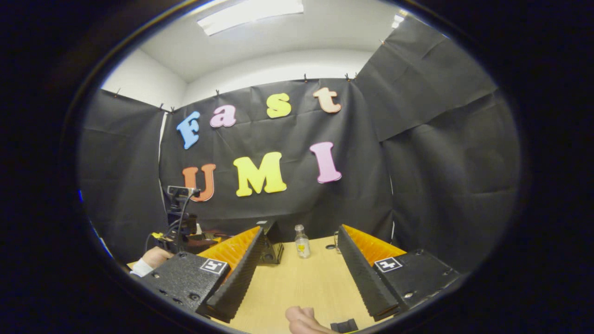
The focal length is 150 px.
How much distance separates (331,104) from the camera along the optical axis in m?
1.064

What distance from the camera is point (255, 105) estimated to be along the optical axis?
42.43 inches

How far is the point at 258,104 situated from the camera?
1079 millimetres

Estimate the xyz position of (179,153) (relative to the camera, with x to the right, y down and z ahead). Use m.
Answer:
(-0.967, -0.153, 0.929)

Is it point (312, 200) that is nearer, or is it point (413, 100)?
point (413, 100)

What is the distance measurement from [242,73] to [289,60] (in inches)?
23.70

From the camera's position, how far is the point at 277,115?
3.489 ft

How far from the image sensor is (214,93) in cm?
110.2

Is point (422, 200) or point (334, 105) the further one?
point (334, 105)

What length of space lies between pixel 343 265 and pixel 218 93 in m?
1.691

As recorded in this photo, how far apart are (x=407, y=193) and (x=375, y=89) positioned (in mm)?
884

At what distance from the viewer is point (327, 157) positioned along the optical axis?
1.003 meters

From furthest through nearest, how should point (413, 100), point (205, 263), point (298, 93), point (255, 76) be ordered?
1. point (255, 76)
2. point (298, 93)
3. point (413, 100)
4. point (205, 263)

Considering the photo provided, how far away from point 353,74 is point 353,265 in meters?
1.671

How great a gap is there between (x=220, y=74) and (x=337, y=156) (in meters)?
1.870

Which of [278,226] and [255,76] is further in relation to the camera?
[255,76]

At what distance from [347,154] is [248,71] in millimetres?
1598

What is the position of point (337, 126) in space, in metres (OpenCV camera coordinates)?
(0.283, -0.359, 1.023)

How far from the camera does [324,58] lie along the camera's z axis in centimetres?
129.0

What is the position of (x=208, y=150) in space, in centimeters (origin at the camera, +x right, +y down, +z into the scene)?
(-69.3, -17.4, 100.2)

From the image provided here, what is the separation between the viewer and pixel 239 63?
1.419m

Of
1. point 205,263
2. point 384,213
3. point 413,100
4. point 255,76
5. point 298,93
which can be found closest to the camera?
point 205,263

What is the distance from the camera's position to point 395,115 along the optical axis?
2.502ft
